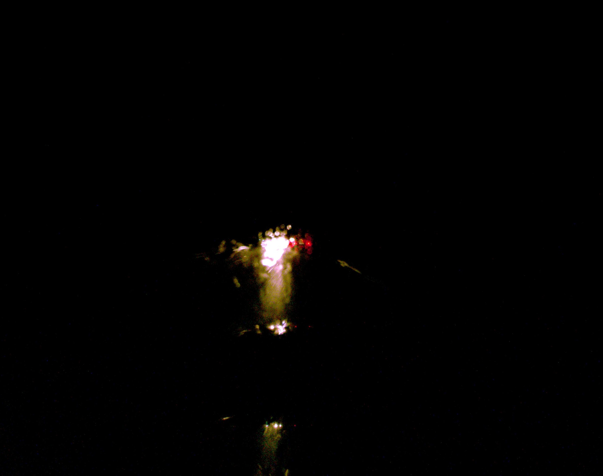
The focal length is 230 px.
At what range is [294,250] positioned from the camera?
76.7ft

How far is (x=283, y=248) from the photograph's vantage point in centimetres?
3259

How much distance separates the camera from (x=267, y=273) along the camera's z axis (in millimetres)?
9878

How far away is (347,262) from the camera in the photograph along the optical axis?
1216 cm

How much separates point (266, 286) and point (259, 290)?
0.36 m

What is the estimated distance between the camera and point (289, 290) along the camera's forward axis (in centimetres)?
662

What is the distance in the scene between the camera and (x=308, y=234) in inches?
920

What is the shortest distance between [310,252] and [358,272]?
46.5ft

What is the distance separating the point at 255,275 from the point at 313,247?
14447 mm

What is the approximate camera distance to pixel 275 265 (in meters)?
12.4

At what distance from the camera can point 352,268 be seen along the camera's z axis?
9921mm

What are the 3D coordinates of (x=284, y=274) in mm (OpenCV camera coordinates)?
(-866, 1525, 9187)

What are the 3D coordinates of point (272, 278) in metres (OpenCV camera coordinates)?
(-1.22, 1.53, 8.33)

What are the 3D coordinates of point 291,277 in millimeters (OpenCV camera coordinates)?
(-524, 1524, 8463)

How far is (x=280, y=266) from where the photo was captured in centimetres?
1214

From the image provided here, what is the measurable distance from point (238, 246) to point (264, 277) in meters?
33.3
